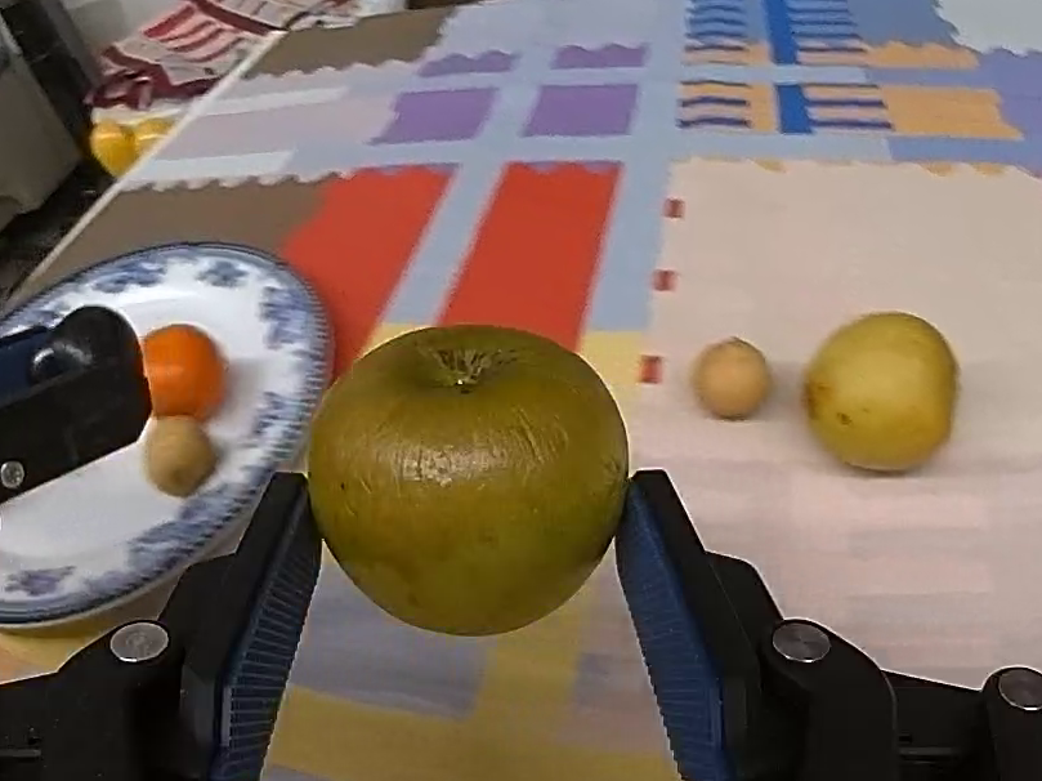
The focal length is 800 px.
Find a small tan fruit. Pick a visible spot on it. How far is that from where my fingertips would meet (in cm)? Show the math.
Where the fingertips would meet: pixel (475, 497), depth ≈ 12.9 cm
Small tan fruit: pixel (730, 375), depth ≈ 24.2 cm
Forward = object depth − fingertip depth = 24.2 − 12.9 = 11.3 cm
Right of the fingertips ≈ 8.2 cm
Down from the fingertips ≈ -0.5 cm
Distance = √(forward² + right² + down²) = √(11.3² + 8.2² + (-0.5)²) = 14.0 cm
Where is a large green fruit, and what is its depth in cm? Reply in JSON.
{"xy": [466, 462], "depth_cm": 10.3}
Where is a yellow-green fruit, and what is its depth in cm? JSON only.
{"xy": [881, 380], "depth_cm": 20.3}
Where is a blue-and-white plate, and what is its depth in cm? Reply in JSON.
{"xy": [86, 538], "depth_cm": 25.9}
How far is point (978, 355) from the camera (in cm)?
24.7
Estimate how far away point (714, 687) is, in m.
0.072
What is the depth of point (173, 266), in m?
0.381
